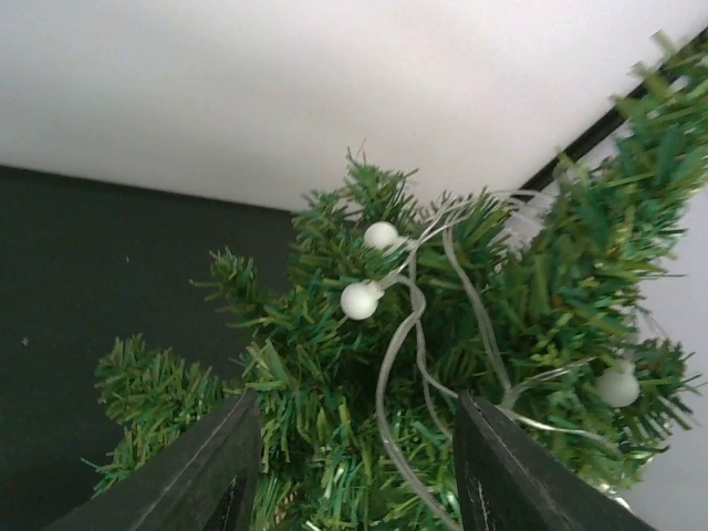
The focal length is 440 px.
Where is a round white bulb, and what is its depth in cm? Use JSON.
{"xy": [360, 298], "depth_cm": 17.8}
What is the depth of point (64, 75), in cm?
41.9
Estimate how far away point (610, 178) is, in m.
0.152
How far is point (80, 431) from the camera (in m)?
0.348
